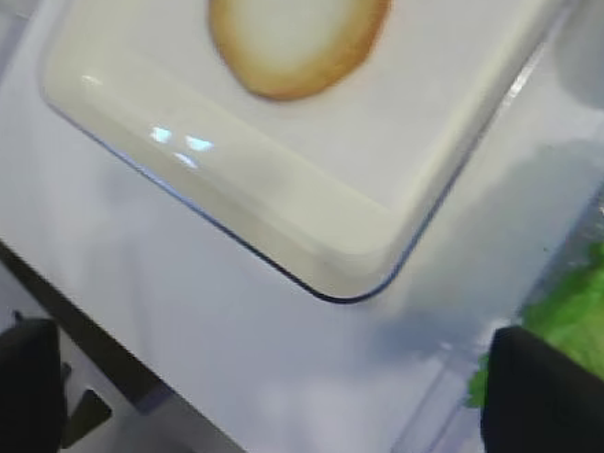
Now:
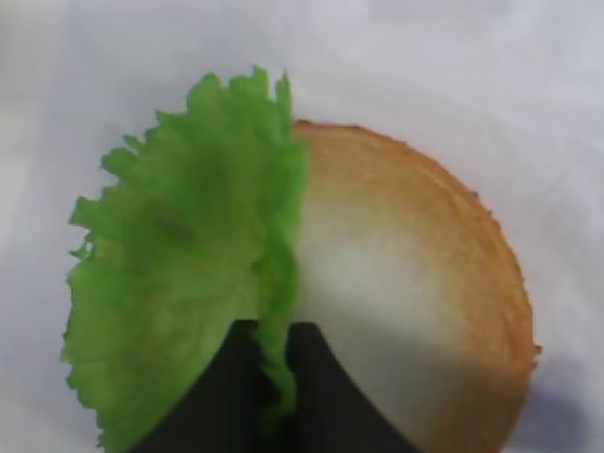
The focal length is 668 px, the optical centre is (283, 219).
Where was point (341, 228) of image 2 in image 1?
out of view
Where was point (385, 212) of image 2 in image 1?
out of view
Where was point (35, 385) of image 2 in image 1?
[144, 62]
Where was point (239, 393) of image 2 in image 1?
on the gripper
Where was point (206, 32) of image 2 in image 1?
out of view
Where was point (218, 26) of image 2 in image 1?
out of view
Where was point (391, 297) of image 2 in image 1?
out of view
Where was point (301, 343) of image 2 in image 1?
on the gripper
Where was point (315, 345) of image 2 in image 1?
on the gripper
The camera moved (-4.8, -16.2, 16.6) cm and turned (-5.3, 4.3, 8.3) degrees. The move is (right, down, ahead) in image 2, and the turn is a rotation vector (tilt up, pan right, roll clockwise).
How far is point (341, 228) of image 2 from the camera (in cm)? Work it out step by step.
Same point in image 1: out of view, so can't triangulate
Depth: about 14.5 cm
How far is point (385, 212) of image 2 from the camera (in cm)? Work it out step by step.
Same point in image 1: out of view, so can't triangulate
Depth: about 14.1 cm
